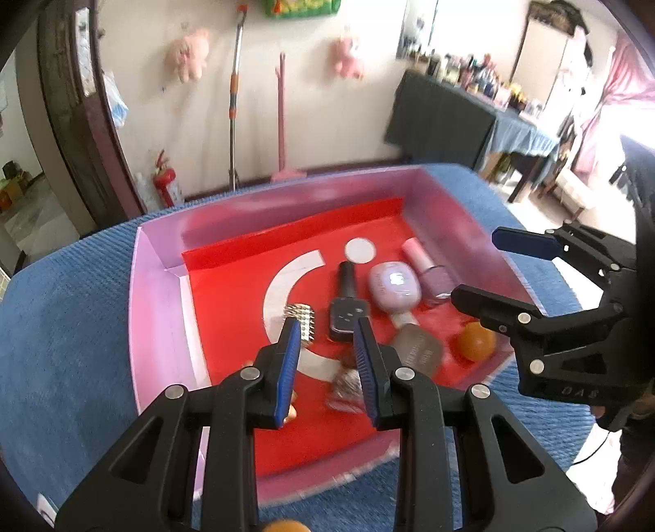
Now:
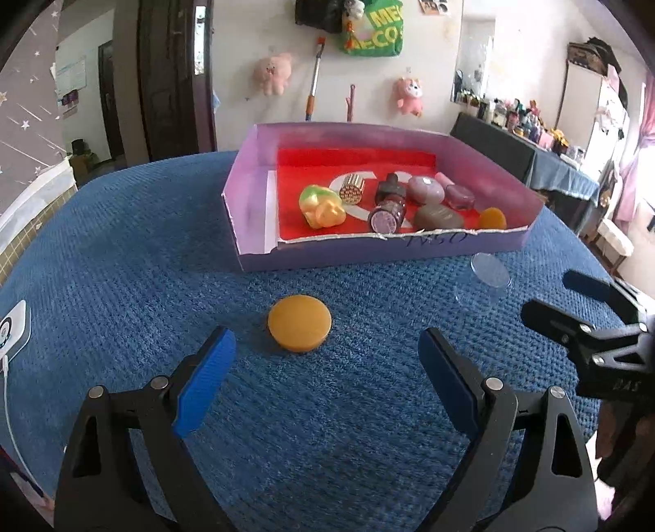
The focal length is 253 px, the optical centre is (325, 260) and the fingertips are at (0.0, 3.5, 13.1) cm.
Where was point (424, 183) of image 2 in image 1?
[393, 286]
